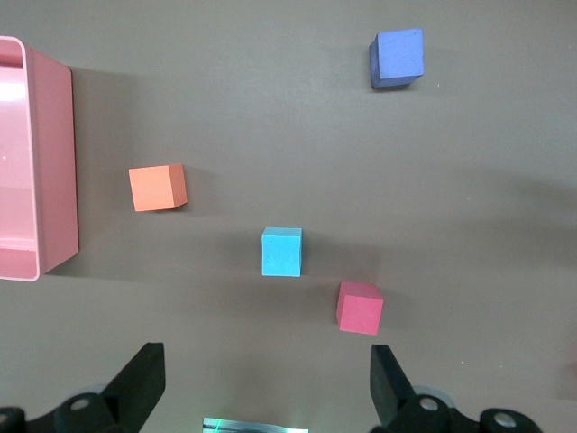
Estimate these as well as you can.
The TCP, moving up or down in the tool frame to center on the blue block seen at <398, 59>, needs to go 24.9 cm up.
In camera coordinates, the blue block seen at <398, 59> has a depth of 46.0 cm.
The lateral correction needed for the blue block seen at <398, 59> is to the right.
